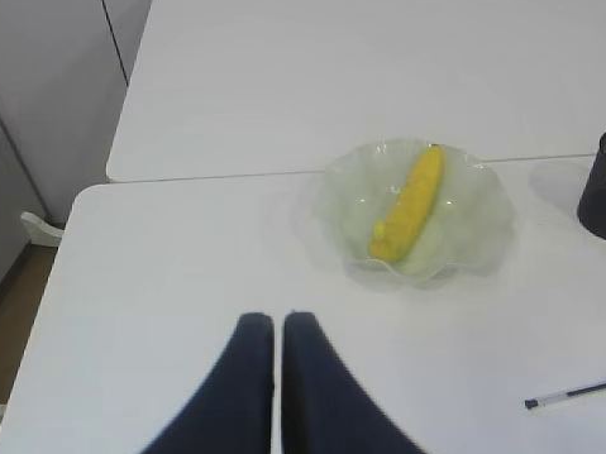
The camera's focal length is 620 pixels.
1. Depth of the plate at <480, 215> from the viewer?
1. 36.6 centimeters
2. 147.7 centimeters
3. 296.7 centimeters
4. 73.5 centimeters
4. 73.5 centimeters
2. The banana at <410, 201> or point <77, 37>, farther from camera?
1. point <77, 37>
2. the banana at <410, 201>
1. point <77, 37>
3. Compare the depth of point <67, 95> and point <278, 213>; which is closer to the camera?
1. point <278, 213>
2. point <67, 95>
1. point <278, 213>
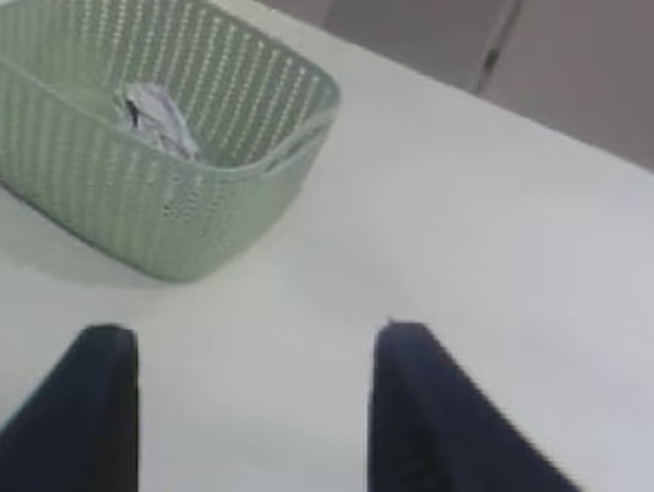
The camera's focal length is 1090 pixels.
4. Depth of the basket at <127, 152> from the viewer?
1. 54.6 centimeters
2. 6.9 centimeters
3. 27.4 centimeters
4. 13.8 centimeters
1. 54.6 centimeters
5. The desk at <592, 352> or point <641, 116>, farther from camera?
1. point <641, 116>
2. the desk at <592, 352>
1. point <641, 116>
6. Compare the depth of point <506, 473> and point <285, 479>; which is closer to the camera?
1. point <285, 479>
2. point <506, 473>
2. point <506, 473>
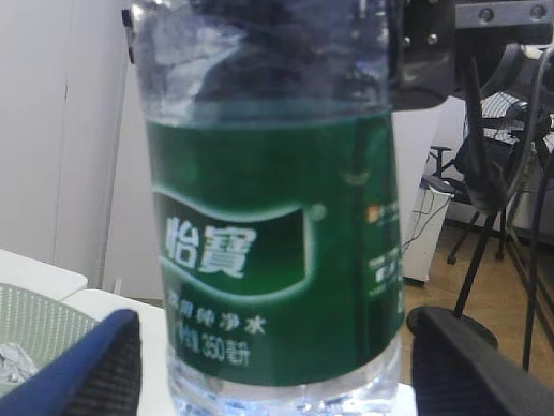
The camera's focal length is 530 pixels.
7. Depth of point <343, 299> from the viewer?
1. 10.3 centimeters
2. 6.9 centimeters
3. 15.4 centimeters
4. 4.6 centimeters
1. 10.3 centimeters
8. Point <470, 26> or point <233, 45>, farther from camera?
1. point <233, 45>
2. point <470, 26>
2. point <470, 26>
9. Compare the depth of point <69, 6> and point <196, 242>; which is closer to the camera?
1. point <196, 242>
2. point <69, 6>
1. point <196, 242>
